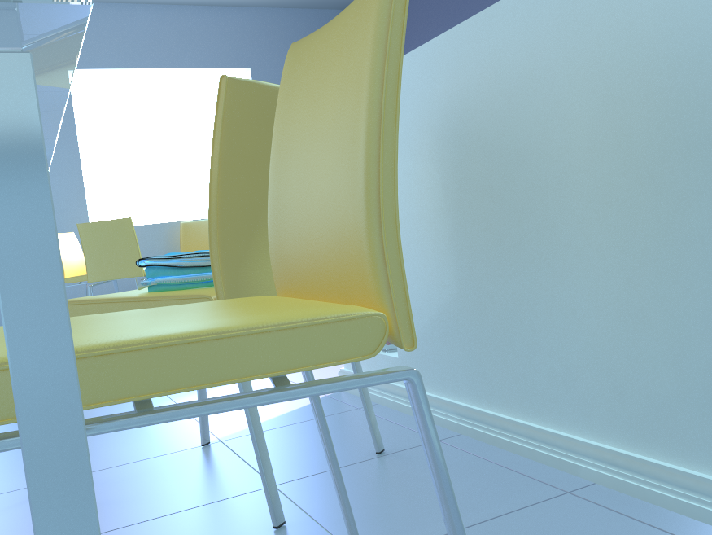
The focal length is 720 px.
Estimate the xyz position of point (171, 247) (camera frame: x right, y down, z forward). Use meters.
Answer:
(-1.53, -0.16, 6.02)

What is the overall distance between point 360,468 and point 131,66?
17.4 feet

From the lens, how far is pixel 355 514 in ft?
3.73

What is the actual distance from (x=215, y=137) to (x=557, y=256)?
22.7 inches

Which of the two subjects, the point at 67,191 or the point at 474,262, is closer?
the point at 474,262

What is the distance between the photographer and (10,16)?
0.40m

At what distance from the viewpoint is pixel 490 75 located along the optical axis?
49.9 inches

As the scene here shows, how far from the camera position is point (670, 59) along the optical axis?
36.2 inches

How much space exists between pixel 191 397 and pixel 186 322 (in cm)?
163

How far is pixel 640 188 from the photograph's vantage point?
0.99 metres

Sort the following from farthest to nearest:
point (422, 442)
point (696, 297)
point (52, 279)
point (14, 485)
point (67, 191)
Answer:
point (67, 191) > point (14, 485) > point (696, 297) > point (422, 442) > point (52, 279)

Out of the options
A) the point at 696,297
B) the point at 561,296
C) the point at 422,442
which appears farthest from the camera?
the point at 561,296

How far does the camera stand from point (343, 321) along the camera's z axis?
0.61 meters

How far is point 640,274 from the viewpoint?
39.9 inches

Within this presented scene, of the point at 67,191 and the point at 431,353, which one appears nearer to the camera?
the point at 431,353

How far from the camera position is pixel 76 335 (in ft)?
2.14

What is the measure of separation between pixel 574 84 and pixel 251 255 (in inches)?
22.4

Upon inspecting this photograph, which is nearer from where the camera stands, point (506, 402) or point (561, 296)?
point (561, 296)

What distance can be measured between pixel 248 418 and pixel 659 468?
61 cm

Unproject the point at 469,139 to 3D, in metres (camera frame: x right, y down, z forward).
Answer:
(0.21, -0.24, 1.35)

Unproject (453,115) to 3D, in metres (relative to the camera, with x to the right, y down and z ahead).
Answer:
(0.19, -0.29, 1.39)

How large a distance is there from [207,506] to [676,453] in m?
0.77

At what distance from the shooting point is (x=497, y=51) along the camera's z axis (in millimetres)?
1240
